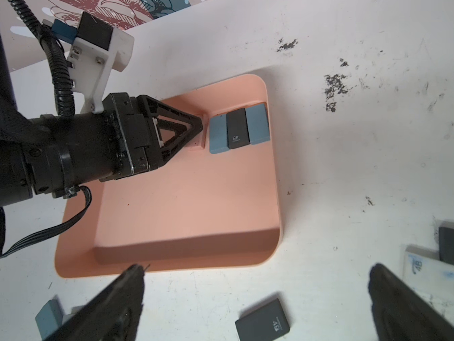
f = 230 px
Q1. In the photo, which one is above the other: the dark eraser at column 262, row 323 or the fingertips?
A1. The fingertips.

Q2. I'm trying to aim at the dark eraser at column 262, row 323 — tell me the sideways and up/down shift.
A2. Right: 0.4 cm, down: 13.6 cm.

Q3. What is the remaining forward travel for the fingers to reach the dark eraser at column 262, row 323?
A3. 5.5 cm.

